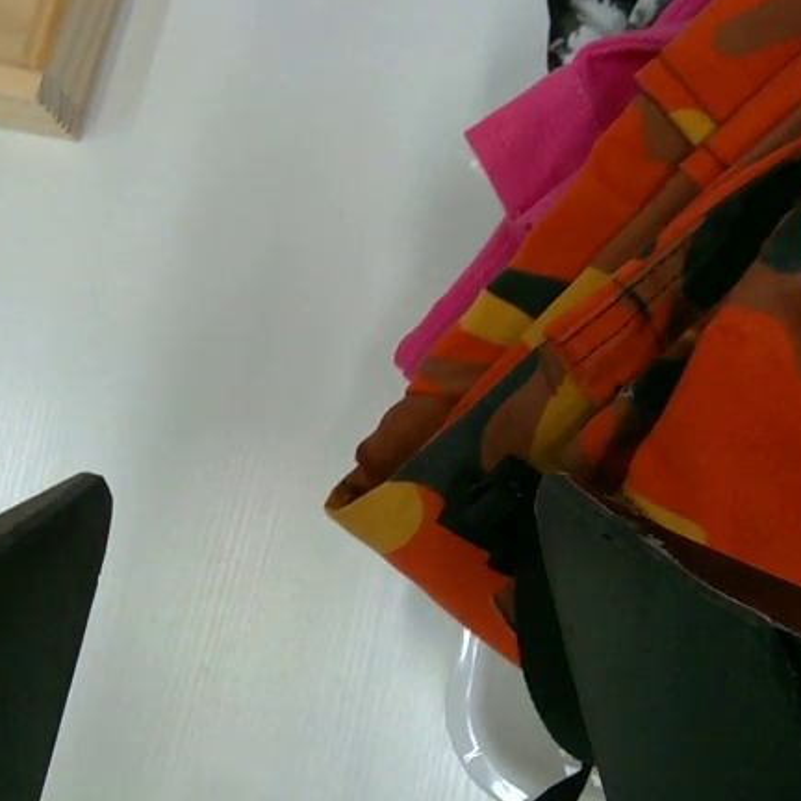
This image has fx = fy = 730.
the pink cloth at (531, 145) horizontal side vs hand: Right.
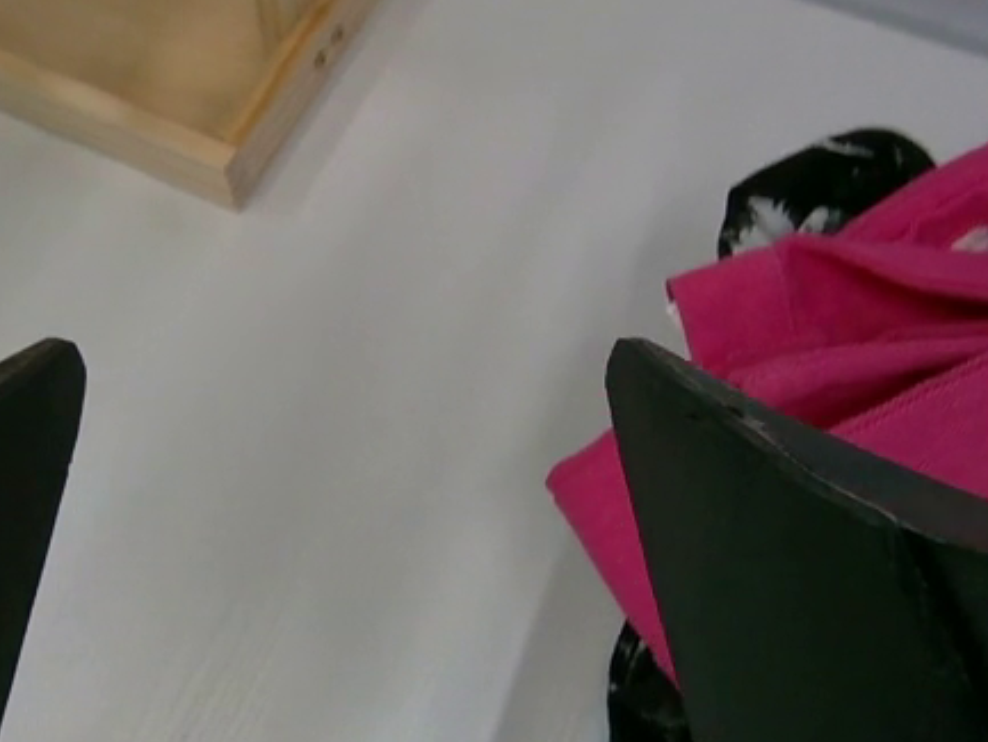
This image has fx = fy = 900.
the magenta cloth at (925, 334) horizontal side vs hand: Right.
